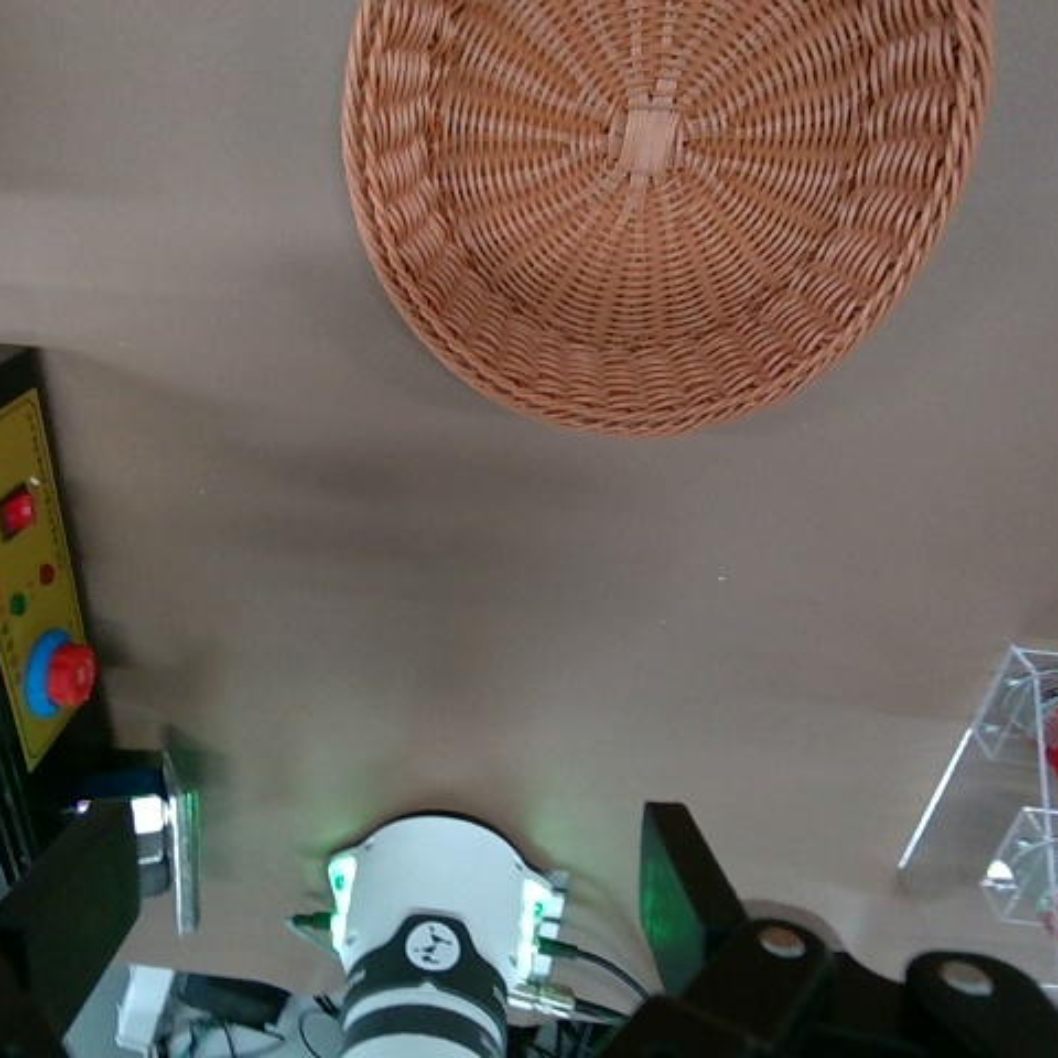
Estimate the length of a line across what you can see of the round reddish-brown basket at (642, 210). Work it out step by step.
True span ≈ 28.3 cm
Edge pixels: (358, 217), (946, 217)
Span in the image = 946 - 358 = 588 px
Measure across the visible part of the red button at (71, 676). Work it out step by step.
True span ≈ 4.1 cm
Edge pixels: (71, 644), (71, 706)
Span in the image = 706 - 644 = 62 px
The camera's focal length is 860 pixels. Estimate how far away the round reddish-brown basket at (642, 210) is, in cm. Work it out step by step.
Distance = focal length · true span / span in the image = 860 · 28.3 / 588 = 41.4 cm
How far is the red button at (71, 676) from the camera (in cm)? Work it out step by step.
Distance = focal length · true span / span in the image = 860 · 4.1 / 62 = 56.9 cm
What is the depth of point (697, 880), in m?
0.12
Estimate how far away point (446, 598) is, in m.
0.60
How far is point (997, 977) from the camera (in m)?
0.09
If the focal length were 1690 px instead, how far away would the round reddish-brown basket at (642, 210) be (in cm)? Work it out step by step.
Distance = focal length · true span / span in the image = 1690 · 28.3 / 588 = 81.3 cm
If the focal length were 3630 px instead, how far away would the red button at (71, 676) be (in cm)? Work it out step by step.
Distance = focal length · true span / span in the image = 3630 · 4.1 / 62 = 240.0 cm
